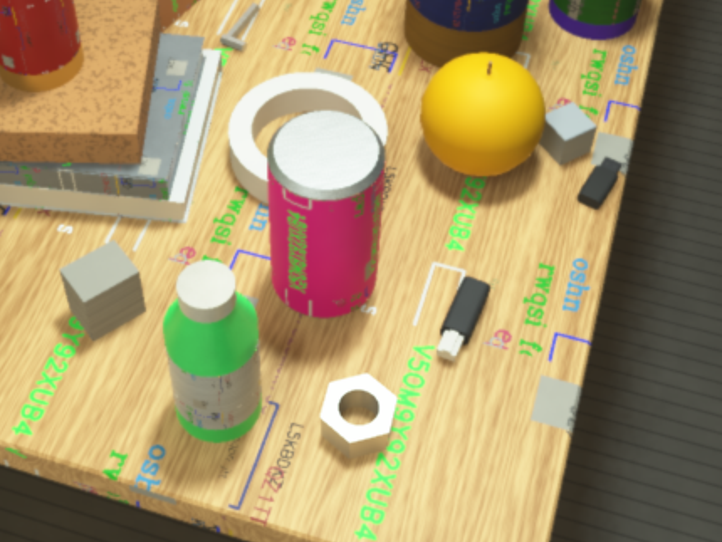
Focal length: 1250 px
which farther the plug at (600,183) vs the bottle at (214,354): The plug.
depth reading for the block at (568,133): 828mm.
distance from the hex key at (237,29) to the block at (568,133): 256mm.
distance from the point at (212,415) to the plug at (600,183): 306mm.
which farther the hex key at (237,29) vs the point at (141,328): The hex key at (237,29).
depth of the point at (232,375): 661mm.
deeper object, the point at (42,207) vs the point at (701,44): The point at (701,44).
